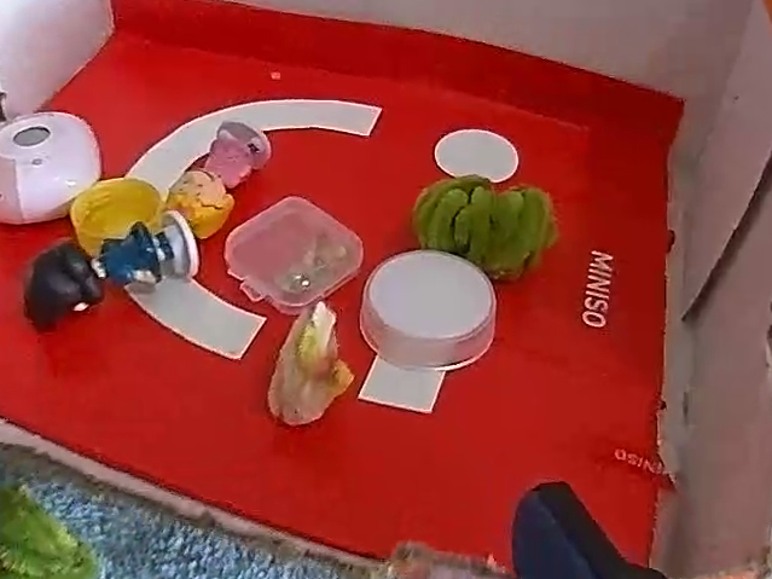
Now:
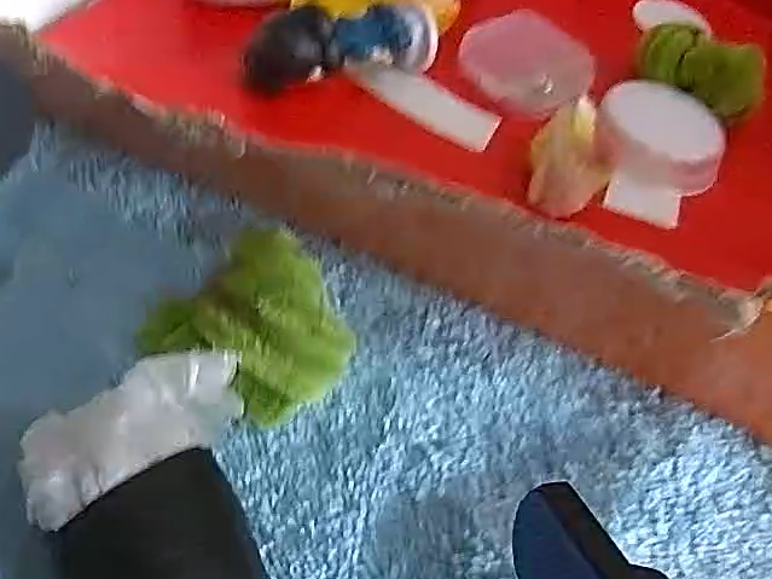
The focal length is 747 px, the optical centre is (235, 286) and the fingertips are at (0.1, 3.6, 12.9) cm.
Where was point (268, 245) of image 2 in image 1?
[7, 505]
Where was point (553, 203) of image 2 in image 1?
[290, 414]
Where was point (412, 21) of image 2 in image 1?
[173, 235]
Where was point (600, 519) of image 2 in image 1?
out of view
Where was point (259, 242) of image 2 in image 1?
[1, 502]
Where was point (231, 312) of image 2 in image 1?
out of view
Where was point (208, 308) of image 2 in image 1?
out of view
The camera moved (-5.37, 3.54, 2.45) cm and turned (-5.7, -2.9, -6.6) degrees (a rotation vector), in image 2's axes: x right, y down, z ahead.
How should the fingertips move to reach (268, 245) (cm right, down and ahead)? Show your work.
In image 1: (7, 505)
Lens distortion: noticeable, but triangulation still works here
Without the rotation = (7, 505) rotated by (5.7, 2.9, 6.6) degrees = (34, 400)
Shift in x = 34 - 268 = -234 px
Pixels from centre = 34 - 235 = -201 px
Depth = (focal length × move right - pixels from centre × move ahead) / shift = (747 × (-5.37) - (-201) × 2.45) / (-234) = (-4011.39 - (-492.45)) / (-234) = -3518.94 / (-234) = 15.0 cm
Right of the camera = (x - centre x) × depth / focal length = (268 - 235) × 15.0 / 747 = 0.7 cm
Down from the camera = (y - centre y) × depth / focal length = (245 - 286) × 15.0 / 747 = -0.8 cm
Offset = (right, down, depth) - fingertips = (0.7, -0.8, 15.0) - (0.1, 3.6, 12.9) = (0.6, -4.4, 2.1) cm
If I closed now, would that point be between the fingertips? no
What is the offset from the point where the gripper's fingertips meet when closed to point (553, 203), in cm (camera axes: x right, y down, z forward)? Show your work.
In image 1: (290, 414)
Lens distortion: too large to triangulate
Depth by eye ≈ 16.2 cm
Right of the camera ≈ 7.4 cm
Down from the camera ≈ -1.9 cm
Offset = (right, down, depth) - fingertips = (7.4, -1.9, 16.2) - (0.1, 3.6, 12.9) = (7.3, -5.5, 3.3) cm
If I closed now, would that point be between the fingertips? no
